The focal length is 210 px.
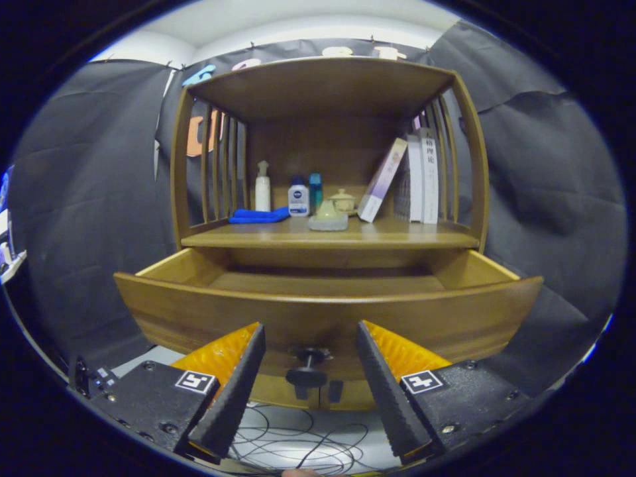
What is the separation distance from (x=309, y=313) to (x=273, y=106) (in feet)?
1.884

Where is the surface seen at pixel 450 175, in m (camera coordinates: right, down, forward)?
(0.280, -0.155, 0.370)

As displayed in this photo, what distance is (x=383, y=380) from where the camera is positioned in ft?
0.243

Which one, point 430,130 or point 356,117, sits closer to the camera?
point 430,130

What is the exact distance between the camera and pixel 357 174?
592 millimetres

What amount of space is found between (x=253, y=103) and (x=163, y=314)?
55.8 centimetres

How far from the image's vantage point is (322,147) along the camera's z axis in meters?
0.578

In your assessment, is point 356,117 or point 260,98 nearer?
point 260,98

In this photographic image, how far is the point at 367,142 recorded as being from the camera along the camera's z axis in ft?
1.834

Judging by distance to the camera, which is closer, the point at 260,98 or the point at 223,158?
the point at 260,98

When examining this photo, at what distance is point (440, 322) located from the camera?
14.8cm

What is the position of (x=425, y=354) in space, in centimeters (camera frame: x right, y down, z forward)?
(5.9, 7.2, 8.8)

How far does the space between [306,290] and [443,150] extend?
17.13 inches

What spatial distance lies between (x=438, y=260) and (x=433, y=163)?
9.53 inches

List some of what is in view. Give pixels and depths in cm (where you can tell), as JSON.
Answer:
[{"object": "white pump bottle", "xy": [262, 187], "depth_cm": 58.1}, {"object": "blue cloth", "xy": [259, 215], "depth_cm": 50.4}, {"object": "wooden top board", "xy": [322, 83], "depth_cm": 34.6}, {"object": "lotion bottle", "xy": [299, 197], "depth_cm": 58.8}, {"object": "countertop", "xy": [348, 233], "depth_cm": 34.5}, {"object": "black knob", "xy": [307, 371]}]

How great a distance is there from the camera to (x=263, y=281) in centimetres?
41.1

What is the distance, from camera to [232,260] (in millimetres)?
486

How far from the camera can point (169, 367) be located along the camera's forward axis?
0.061 meters
